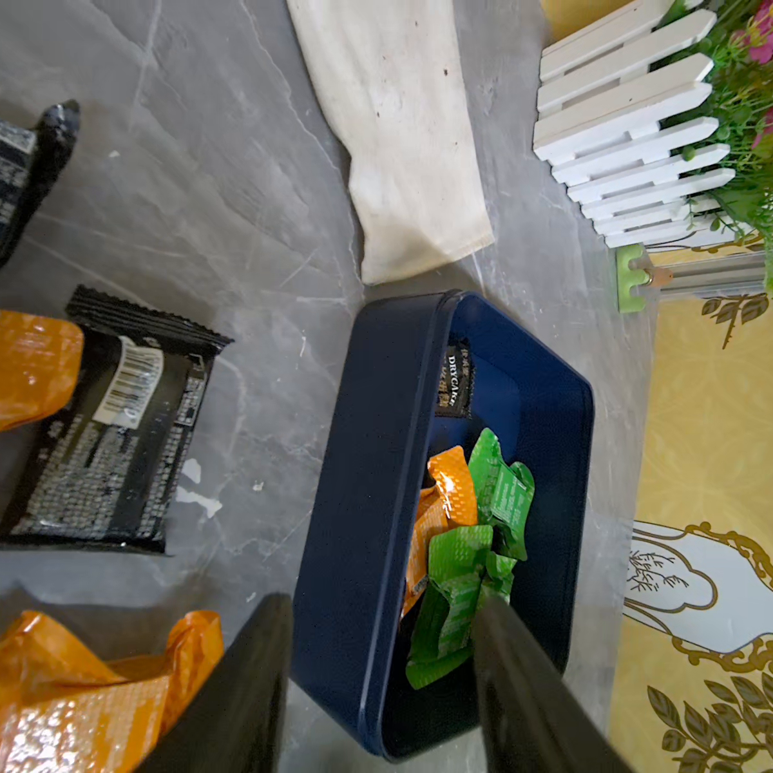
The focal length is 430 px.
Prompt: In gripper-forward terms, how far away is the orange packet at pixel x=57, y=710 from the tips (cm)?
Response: 0.8

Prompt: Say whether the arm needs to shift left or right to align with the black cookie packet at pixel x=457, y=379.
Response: right

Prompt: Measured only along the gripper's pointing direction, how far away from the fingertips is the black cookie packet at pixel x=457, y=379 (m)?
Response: 0.162

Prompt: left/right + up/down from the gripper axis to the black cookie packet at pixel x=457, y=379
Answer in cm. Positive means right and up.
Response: 4.8, -2.8

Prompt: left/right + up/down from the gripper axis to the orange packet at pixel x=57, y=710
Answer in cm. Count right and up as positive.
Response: -9.3, -5.0

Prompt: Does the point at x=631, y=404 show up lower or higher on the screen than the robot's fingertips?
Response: higher

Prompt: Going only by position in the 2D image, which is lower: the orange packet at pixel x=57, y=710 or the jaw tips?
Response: the orange packet at pixel x=57, y=710

